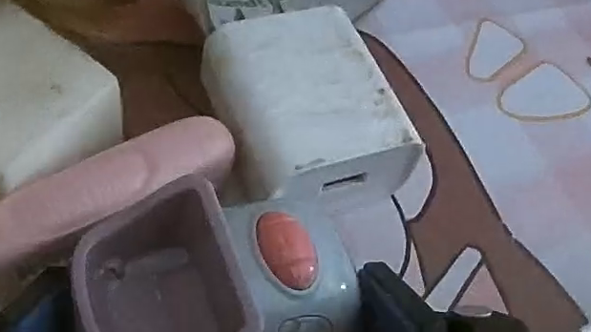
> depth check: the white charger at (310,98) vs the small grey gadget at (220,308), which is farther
white charger
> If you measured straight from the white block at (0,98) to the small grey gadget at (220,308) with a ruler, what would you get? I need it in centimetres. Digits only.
7.9
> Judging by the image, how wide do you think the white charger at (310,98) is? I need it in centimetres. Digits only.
4.4
